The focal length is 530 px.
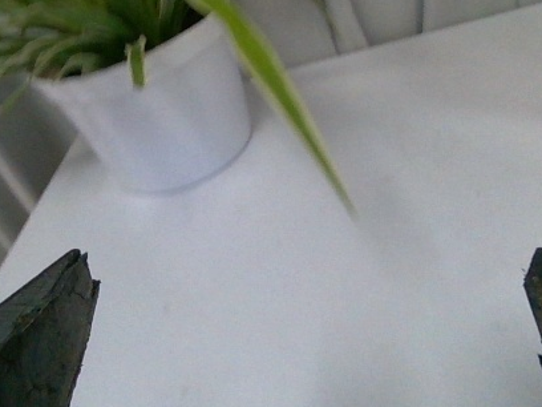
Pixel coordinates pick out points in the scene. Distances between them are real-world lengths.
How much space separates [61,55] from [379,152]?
0.253 meters

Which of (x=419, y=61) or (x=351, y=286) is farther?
(x=419, y=61)

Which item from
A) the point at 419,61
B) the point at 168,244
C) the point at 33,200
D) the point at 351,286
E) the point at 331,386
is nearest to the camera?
the point at 331,386

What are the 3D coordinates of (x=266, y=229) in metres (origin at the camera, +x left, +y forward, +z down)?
(0.004, 0.403, 0.019)

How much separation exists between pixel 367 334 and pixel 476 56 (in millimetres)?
313

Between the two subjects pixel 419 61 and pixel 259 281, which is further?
pixel 419 61

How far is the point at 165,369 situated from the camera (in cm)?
33.3

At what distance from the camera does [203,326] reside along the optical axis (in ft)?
1.149

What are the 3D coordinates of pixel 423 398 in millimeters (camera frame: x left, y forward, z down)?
(-75, 272, 96)

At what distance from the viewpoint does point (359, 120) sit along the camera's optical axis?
474mm

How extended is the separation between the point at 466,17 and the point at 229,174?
11.89 inches

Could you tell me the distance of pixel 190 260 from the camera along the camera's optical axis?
40.3 cm

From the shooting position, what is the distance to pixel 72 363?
0.091 meters

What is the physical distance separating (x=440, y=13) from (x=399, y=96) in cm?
12.7

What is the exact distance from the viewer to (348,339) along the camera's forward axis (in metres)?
0.310

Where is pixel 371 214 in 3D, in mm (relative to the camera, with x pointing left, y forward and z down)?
(-71, 382, 8)

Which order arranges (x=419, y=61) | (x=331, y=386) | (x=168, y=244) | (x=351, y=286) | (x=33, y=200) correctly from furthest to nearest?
(x=33, y=200), (x=419, y=61), (x=168, y=244), (x=351, y=286), (x=331, y=386)

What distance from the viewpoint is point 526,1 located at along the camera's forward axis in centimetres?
53.3

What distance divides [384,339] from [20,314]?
0.254 metres

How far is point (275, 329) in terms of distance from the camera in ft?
1.091

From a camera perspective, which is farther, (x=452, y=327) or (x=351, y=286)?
(x=351, y=286)

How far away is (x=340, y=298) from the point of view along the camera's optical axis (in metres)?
0.335

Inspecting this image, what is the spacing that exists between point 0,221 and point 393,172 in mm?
497
